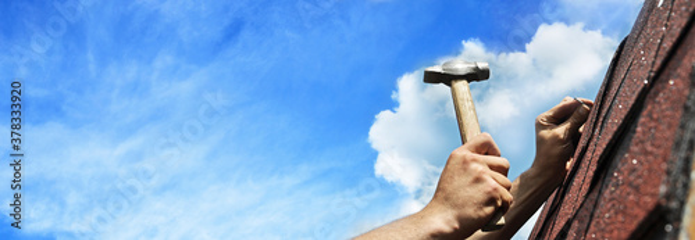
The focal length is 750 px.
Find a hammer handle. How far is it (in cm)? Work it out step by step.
Position in the image: (470, 132)
Edges: (458, 81), (496, 229)
Span in the image = sqrt((496 - 458)^2 + (229 - 81)^2) = 153 px
Real span ≈ 21.9 cm
Depth = focal length * real span / span in the image = 750 * 21.9 / 153 = 107.4 cm
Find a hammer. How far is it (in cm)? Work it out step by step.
Position in the image: (464, 104)
Edges: (452, 60), (496, 229)
Span in the image = sqrt((496 - 452)^2 + (229 - 60)^2) = 175 px
Real span ≈ 26.3 cm
Depth = focal length * real span / span in the image = 750 * 26.3 / 175 = 112.7 cm
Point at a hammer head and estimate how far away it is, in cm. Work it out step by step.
Position in the image: (456, 72)
Edges: (424, 75), (488, 70)
Span in the image = sqrt((488 - 424)^2 + (75 - 70)^2) = 64 px
Real span ≈ 9.7 cm
Depth = focal length * real span / span in the image = 750 * 9.7 / 64 = 113.7 cm
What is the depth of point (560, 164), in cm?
102.8
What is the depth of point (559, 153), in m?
1.01
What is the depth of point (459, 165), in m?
0.91
